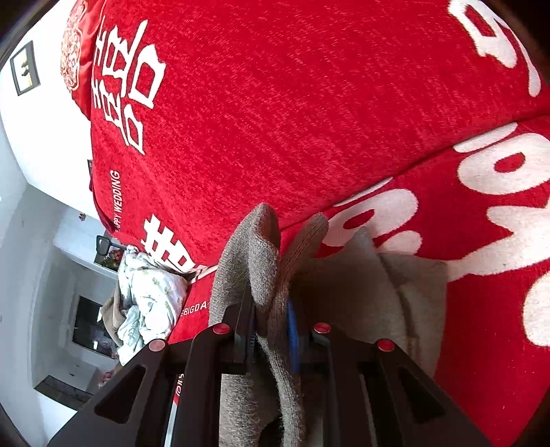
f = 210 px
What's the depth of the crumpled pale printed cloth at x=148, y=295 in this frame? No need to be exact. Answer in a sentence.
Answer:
Its depth is about 68cm.
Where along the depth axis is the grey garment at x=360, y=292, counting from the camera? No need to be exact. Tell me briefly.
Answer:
About 17cm from the camera.
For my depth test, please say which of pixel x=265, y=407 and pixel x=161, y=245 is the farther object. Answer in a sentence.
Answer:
Pixel x=161, y=245 is more distant.
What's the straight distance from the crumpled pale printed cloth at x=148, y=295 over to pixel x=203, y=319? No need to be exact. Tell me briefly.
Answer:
About 31cm.
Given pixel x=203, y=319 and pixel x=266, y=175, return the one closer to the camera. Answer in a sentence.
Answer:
It's pixel x=266, y=175.
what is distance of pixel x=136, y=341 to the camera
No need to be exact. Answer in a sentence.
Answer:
I'd estimate 72cm.
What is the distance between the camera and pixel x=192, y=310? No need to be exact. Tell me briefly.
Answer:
Depth: 60cm.
